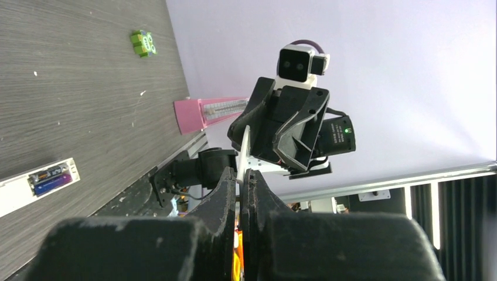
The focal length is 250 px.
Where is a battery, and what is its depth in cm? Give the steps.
Position in the image: (50, 184)
Opposite edges: (33, 192), (70, 176)
Size in the image = √((70 - 33)² + (192 - 176)²) = 40 px
True size ≈ 4.2 cm
Distance from the camera = focal length × true size / size in the image = 250 × 4.2 / 40 = 26.2 cm
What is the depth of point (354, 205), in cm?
101.7
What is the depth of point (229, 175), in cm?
13.1
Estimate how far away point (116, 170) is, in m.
0.41
